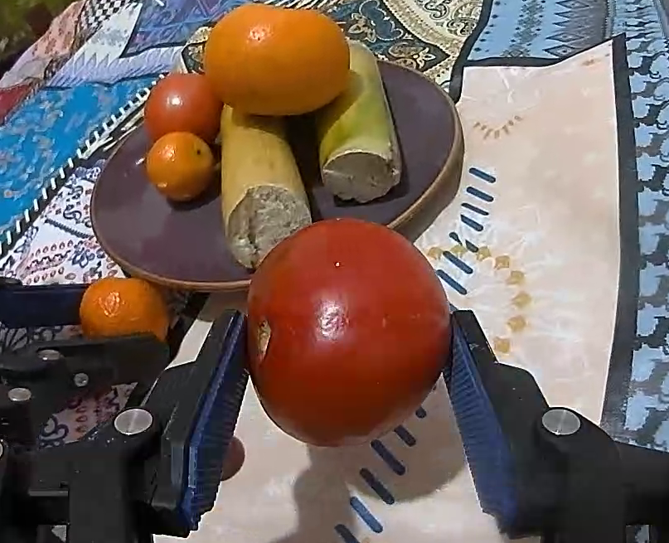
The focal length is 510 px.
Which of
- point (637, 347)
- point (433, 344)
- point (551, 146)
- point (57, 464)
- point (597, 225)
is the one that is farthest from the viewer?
point (551, 146)

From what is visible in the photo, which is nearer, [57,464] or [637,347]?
[57,464]

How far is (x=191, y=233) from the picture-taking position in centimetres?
23.8

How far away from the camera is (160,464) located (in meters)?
0.073

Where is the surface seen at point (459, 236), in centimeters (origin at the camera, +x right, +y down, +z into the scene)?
(5.0, -1.3, 20.2)

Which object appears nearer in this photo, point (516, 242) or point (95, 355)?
point (95, 355)

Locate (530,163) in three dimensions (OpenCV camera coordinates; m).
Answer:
(0.084, -0.045, 0.206)

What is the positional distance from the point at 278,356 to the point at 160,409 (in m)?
0.028

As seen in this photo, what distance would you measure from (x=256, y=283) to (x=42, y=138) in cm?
35.7

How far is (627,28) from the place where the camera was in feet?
0.722

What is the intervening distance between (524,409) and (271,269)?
0.198ft

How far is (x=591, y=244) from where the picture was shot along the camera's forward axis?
0.565 feet

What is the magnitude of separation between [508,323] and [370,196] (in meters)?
0.082

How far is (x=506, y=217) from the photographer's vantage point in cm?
20.0

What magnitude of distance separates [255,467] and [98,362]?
64mm

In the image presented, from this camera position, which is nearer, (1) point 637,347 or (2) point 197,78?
(1) point 637,347

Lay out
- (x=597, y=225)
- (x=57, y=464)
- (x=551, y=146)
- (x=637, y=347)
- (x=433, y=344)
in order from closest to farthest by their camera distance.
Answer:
(x=57, y=464) < (x=433, y=344) < (x=637, y=347) < (x=597, y=225) < (x=551, y=146)

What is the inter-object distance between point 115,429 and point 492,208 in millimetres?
172

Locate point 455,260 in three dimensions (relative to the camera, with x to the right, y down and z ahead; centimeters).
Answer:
(4.7, -0.4, 19.6)

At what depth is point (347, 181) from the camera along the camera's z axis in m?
0.215

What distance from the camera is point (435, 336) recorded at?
0.350ft

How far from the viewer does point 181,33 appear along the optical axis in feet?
1.376

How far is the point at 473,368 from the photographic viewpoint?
3.73 inches
